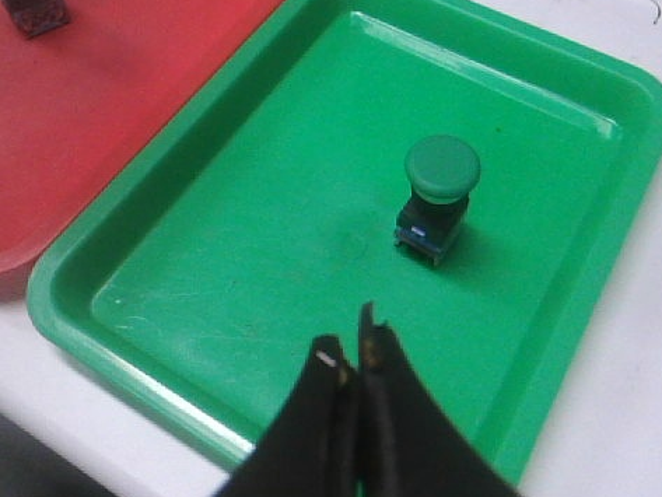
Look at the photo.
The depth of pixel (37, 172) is 0.423 m.
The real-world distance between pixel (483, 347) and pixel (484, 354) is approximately 0.004 m.
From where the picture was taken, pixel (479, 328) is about 0.377 m away.
